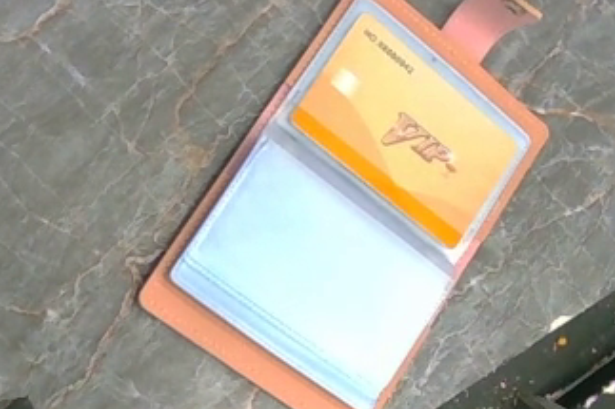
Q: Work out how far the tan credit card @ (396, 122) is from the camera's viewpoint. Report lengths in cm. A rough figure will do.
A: 32 cm.
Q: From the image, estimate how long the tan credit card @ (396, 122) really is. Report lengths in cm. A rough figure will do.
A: 8 cm.
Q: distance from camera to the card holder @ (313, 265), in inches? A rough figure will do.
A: 12 in.
